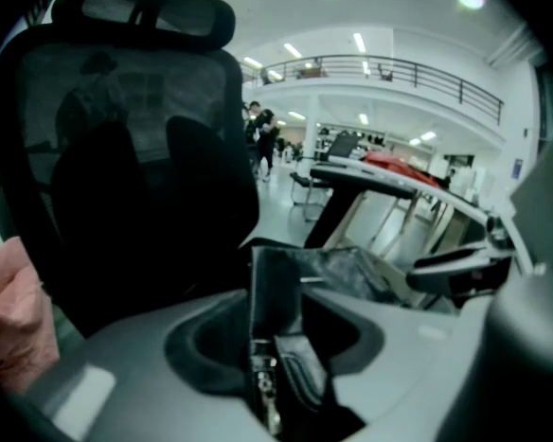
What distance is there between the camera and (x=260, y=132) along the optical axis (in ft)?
7.05

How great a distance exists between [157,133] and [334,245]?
0.67m

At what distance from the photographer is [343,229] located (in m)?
0.55

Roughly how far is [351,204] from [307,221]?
122.3 centimetres

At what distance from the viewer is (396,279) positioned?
1.306ft

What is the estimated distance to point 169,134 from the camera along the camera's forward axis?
0.17 meters

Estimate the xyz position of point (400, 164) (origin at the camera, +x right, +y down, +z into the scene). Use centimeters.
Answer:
(33.2, -15.3, 29.9)

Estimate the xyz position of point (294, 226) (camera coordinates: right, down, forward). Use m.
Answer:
(0.182, 0.059, 1.468)

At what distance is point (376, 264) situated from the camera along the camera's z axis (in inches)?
17.91

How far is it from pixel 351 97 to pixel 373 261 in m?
4.04

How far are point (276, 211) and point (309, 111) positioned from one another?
327.6cm

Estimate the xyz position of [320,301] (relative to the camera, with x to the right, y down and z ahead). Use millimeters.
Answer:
(23, 42, 67)

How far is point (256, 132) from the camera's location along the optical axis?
212.1cm

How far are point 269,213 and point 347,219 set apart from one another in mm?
1226

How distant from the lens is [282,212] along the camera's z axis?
1719mm

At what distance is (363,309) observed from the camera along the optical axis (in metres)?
0.05

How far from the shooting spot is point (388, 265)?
42.0 cm

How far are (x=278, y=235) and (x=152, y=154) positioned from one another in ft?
3.95
